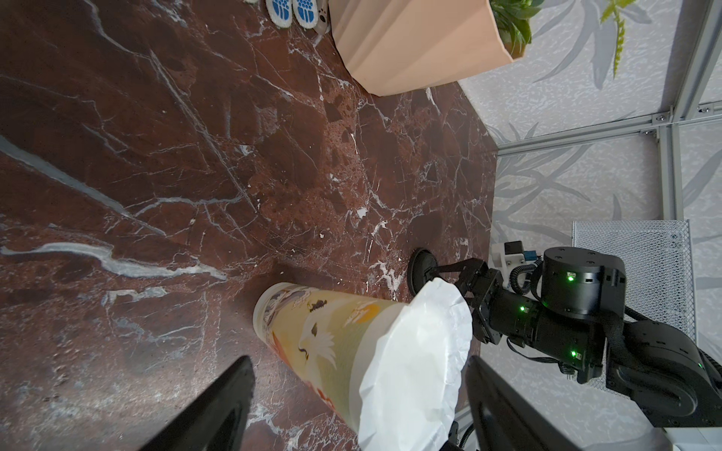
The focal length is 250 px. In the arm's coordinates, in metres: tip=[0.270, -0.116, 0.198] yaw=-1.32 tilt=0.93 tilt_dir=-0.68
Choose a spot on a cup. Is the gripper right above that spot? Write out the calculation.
Cup: pixel (322, 329)
Going straight down, the gripper lands at: (204, 291)
Error right in the image ≈ 0.039 m
Error up in the image ≈ -0.015 m
Image right, in the arm's axes = (cos(yaw), sin(yaw)) = (cos(-1.32), sin(-1.32)) = (0.248, -0.969)
Image up, in the arm's axes = (-sin(yaw), cos(yaw)) = (0.969, 0.248)
Move = error right × image right + error up × image up = 0.039 × (0.248, -0.969) + (-0.015) × (0.969, 0.248) = (-0.005, -0.042) m
New position = tip + move = (0.270, -0.116) + (-0.005, -0.042) = (0.265, -0.158) m
Distance to move = √((-0.005)² + (-0.042)²) = 0.042 m
Lined up (within 0.02 m)? 0.042 ≥ 0.02, so no
